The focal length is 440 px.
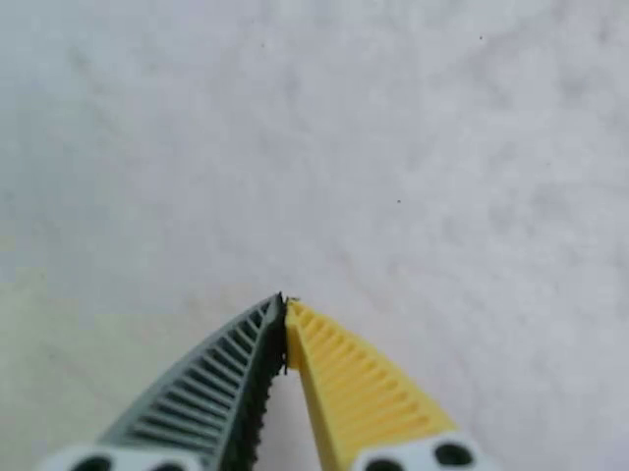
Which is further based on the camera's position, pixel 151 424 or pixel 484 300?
pixel 484 300

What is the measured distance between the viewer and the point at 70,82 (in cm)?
15.9

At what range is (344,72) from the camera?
0.153 meters

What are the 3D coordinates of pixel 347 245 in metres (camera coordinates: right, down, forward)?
(0.011, 0.003, 0.144)

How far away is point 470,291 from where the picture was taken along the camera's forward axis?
13.9 centimetres

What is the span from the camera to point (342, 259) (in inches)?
5.63

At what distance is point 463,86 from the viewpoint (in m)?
0.149

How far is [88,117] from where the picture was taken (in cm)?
15.6

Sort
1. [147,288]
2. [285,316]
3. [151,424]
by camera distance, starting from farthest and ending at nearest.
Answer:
[147,288], [285,316], [151,424]

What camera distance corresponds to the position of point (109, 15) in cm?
16.2

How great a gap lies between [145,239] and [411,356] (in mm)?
94

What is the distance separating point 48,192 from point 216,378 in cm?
10.1

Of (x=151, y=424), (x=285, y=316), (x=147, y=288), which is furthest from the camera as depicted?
(x=147, y=288)

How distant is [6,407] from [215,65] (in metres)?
0.133

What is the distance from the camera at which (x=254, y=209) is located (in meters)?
0.147

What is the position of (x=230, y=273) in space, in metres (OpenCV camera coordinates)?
(-0.028, 0.012, 0.145)

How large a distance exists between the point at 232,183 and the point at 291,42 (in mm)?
54

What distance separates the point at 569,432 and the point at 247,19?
6.69 inches

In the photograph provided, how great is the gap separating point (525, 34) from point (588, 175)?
0.170ft

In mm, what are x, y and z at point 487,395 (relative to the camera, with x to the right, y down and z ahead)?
(52, 48, 134)

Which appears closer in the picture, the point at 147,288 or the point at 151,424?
the point at 151,424

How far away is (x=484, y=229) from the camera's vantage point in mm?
142
